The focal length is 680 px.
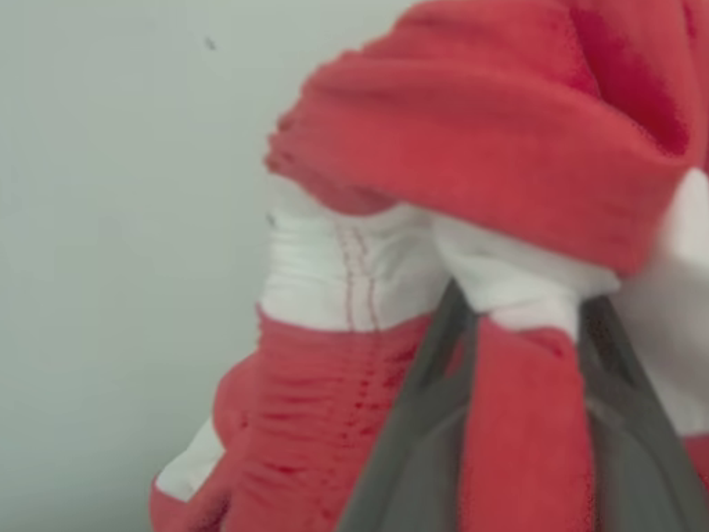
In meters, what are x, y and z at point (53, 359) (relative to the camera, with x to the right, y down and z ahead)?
(-0.197, 0.063, 0.494)

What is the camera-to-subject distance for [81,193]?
1.446 ft

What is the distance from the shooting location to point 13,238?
0.445 m

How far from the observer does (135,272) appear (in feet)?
1.560

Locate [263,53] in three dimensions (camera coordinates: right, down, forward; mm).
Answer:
(-52, -129, 421)

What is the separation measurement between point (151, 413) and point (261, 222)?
17.6cm

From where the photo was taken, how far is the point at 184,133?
0.436m

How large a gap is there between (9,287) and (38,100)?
0.124 m

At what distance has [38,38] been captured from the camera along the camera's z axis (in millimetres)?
393

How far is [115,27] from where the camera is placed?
39.8 centimetres

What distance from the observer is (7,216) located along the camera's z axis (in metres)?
0.438

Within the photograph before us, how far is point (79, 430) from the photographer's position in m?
0.529

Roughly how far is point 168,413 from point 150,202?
6.94 inches

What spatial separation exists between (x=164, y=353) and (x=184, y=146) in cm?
15.8

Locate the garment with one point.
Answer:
(551, 114)
